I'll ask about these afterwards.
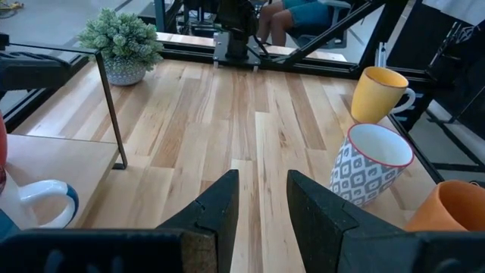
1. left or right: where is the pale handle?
left
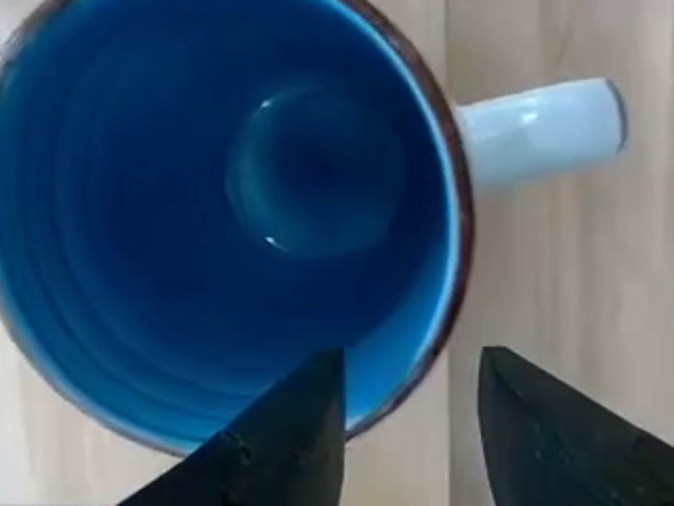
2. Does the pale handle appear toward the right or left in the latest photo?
right
